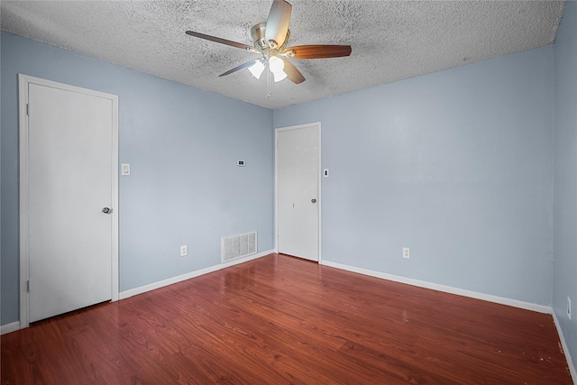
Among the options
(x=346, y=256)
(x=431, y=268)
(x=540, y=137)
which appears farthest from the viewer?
(x=346, y=256)

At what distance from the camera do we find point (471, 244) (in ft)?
9.19

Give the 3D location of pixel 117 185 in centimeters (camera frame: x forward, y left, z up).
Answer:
(277, 180, 8)

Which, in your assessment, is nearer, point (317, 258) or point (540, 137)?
point (540, 137)

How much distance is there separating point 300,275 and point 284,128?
2375mm

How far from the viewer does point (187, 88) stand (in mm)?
3383

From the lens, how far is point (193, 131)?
136 inches

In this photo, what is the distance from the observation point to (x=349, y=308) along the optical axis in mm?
2602

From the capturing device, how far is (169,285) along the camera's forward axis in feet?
10.5

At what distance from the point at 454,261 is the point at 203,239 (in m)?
3.07

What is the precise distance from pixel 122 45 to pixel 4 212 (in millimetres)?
1722

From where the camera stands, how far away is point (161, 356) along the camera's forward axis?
6.24ft

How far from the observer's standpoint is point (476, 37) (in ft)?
7.43

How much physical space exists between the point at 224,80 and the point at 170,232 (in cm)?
198

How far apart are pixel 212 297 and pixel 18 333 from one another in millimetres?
1564

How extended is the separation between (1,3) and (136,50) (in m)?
0.86

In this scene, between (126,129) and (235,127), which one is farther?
(235,127)

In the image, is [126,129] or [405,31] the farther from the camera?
[126,129]

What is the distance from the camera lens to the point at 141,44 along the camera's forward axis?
7.83ft

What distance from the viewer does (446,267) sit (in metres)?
2.96

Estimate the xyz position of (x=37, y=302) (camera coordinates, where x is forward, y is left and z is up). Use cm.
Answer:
(232, 221, -97)

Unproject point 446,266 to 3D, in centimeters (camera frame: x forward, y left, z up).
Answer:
(296, -178, -83)

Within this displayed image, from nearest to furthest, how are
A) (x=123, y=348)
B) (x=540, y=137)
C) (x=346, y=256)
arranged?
1. (x=123, y=348)
2. (x=540, y=137)
3. (x=346, y=256)
